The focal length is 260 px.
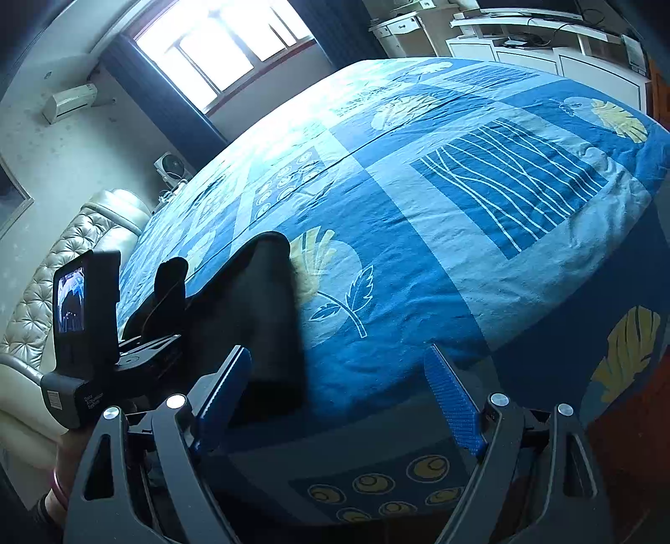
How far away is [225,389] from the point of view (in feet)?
0.286

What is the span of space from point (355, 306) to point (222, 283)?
0.455 ft

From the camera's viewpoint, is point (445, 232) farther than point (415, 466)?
Yes

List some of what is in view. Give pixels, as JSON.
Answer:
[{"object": "small lit screen", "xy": [70, 301]}, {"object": "pink bracelet", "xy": [58, 487]}]

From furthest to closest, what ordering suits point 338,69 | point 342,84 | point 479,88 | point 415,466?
1. point 338,69
2. point 342,84
3. point 479,88
4. point 415,466

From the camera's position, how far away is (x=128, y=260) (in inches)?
49.53

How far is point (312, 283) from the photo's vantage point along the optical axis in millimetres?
227

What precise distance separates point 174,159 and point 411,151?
9.999ft

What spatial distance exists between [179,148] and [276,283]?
3.265 metres

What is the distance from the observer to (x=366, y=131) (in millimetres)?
366

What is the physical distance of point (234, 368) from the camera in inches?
3.90

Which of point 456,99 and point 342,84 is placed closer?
point 456,99

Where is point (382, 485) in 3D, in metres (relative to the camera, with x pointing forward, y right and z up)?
(0.145, 0.033, -0.153)

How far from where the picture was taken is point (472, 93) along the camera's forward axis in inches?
11.32

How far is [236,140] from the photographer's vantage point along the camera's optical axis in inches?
51.84

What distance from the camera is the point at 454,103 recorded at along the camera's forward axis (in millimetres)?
292

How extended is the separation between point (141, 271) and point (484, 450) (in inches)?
42.88

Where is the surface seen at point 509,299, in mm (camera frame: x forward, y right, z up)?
(129, 102, -11)
